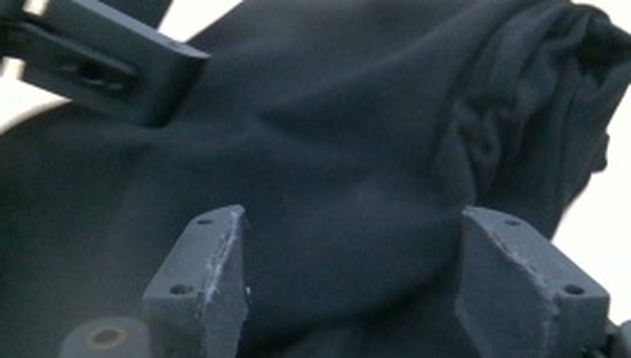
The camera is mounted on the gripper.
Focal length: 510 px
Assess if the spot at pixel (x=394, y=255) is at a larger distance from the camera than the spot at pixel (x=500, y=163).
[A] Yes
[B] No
[B] No

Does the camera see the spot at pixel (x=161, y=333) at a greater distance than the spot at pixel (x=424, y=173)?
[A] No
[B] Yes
[A] No

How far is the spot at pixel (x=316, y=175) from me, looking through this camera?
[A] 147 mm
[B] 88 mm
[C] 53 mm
[A] 147 mm

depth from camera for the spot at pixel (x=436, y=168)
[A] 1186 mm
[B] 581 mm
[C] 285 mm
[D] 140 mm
[D] 140 mm

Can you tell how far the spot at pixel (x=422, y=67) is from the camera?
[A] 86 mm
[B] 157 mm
[B] 157 mm

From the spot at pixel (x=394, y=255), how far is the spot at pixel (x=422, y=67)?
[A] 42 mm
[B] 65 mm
[B] 65 mm

